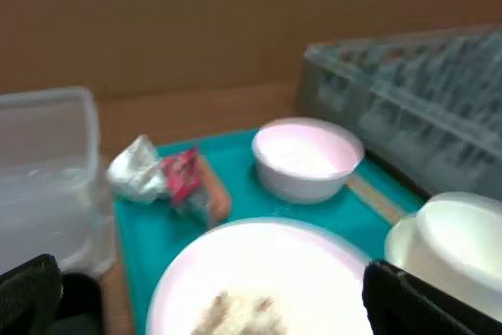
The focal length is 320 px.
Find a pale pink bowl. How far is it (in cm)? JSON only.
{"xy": [276, 257], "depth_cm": 27.6}
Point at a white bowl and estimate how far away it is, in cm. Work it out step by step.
Pixel: (308, 153)
Endpoints: (263, 127), (341, 185)
Size in pixels = √((341 − 263)² + (185 − 127)²) = 97 px
Physical size ≈ 11.9 cm
Distance = focal length × physical size ÷ size in pixels = 320 × 11.9 ÷ 97 = 39.3 cm
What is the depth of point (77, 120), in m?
0.372
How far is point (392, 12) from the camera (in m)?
0.683
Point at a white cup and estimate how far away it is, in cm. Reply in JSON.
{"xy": [457, 246], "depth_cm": 24.7}
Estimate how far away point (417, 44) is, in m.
0.575
